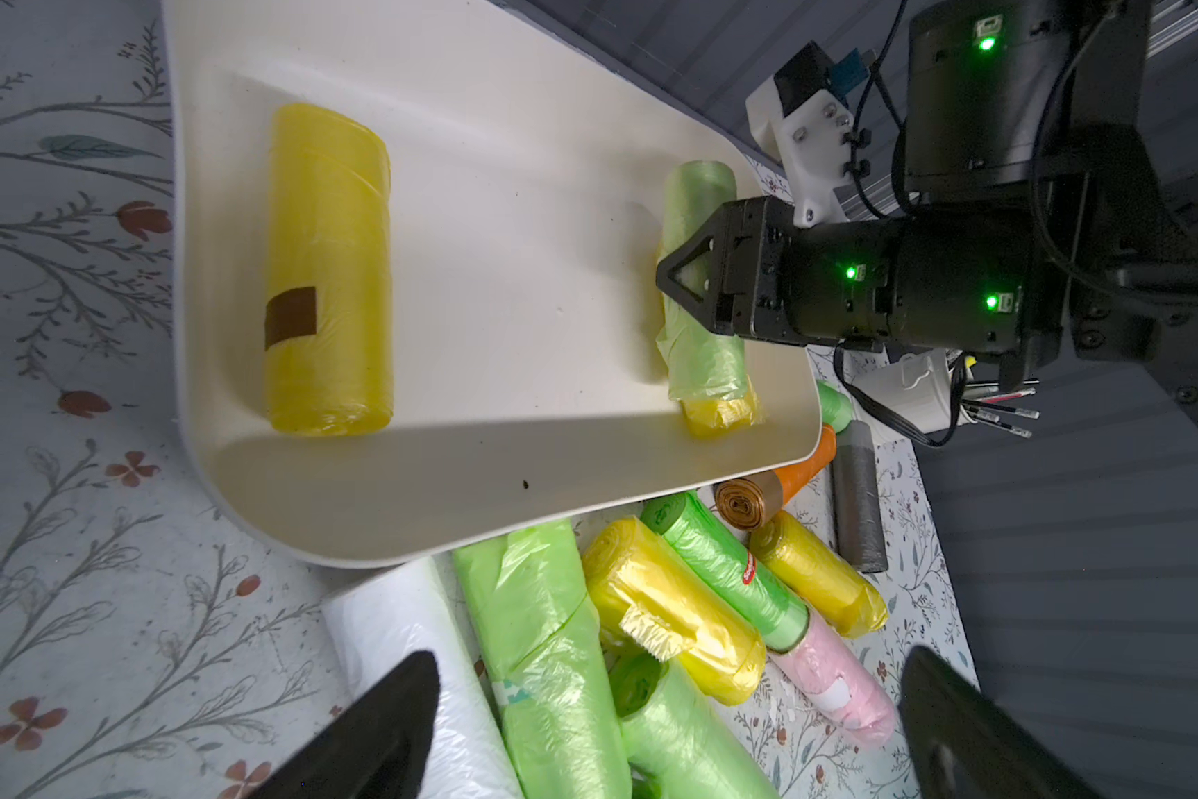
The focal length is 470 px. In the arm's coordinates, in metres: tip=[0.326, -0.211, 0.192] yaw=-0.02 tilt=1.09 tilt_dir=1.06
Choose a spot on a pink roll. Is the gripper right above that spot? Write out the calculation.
Pink roll: at (821, 666)
Going straight down, the gripper lands at: (412, 653)
Gap right in the image ≈ 0.267 m
Gap up in the image ≈ -0.013 m
Image right, in the arm's axes = (cos(yaw), sin(yaw)) = (cos(-0.02), sin(-0.02)) = (1.000, -0.020)
Image up, in the arm's axes = (-sin(yaw), cos(yaw)) = (0.020, 1.000)
Move = gap right * image right + gap up * image up = 0.267 * (1.000, -0.020) + (-0.013) * (0.020, 1.000) = (0.267, -0.018) m
New position = tip + move = (0.326, -0.211) + (0.267, -0.018) = (0.593, -0.229) m
Length of the move = sqrt(0.267^2 + (-0.018)^2) = 0.268 m
Lined up (within 0.02 m)? 0.268 >= 0.02, so no
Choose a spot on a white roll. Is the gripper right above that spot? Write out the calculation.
White roll: at (391, 618)
Going straight down, the gripper lands at: (412, 653)
Gap right in the image ≈ -0.022 m
Gap up in the image ≈ 0.013 m
Image right, in the arm's axes = (cos(yaw), sin(yaw)) = (cos(-0.02), sin(-0.02)) = (1.000, -0.020)
Image up, in the arm's axes = (-sin(yaw), cos(yaw)) = (0.020, 1.000)
Move = gap right * image right + gap up * image up = -0.022 * (1.000, -0.020) + 0.013 * (0.020, 1.000) = (-0.022, 0.013) m
New position = tip + move = (0.326, -0.211) + (-0.022, 0.013) = (0.304, -0.198) m
Length of the move = sqrt((-0.022)^2 + 0.013^2) = 0.026 m
Lined up (within 0.02 m)? 0.026 >= 0.02, so no
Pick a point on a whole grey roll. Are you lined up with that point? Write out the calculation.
Whole grey roll: at (858, 519)
Going straight down, the gripper lands at: (412, 653)
Gap right in the image ≈ 0.382 m
Gap up in the image ≈ 0.105 m
Image right, in the arm's axes = (cos(yaw), sin(yaw)) = (cos(-0.02), sin(-0.02)) = (1.000, -0.020)
Image up, in the arm's axes = (-sin(yaw), cos(yaw)) = (0.020, 1.000)
Move = gap right * image right + gap up * image up = 0.382 * (1.000, -0.020) + 0.105 * (0.020, 1.000) = (0.384, 0.097) m
New position = tip + move = (0.326, -0.211) + (0.384, 0.097) = (0.710, -0.114) m
Length of the move = sqrt(0.384^2 + 0.097^2) = 0.396 m
Lined up (within 0.02 m)? 0.396 >= 0.02, so no
